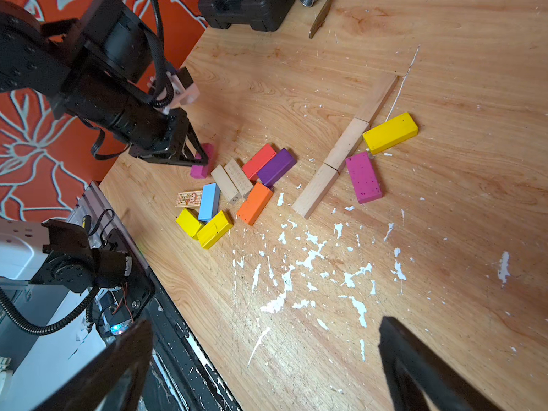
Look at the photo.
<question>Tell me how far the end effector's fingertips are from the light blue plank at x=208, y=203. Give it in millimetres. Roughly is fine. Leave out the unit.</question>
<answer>333</answer>
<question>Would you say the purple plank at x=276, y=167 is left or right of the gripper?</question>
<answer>right</answer>
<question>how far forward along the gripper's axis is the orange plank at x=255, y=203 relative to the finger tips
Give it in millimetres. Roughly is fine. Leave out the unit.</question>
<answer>264</answer>
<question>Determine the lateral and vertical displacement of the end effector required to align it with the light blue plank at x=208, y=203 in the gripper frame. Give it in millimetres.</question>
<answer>102 to the left, 106 down</answer>
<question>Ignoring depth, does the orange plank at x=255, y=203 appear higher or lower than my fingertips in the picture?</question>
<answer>Higher.</answer>
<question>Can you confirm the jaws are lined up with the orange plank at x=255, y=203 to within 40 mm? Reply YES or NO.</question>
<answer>NO.</answer>
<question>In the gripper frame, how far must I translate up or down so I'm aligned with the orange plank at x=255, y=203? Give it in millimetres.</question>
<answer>87 down</answer>
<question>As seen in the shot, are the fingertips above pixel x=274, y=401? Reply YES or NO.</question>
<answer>YES.</answer>
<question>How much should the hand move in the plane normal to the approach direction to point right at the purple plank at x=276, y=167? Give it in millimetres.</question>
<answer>12 to the right, 43 down</answer>
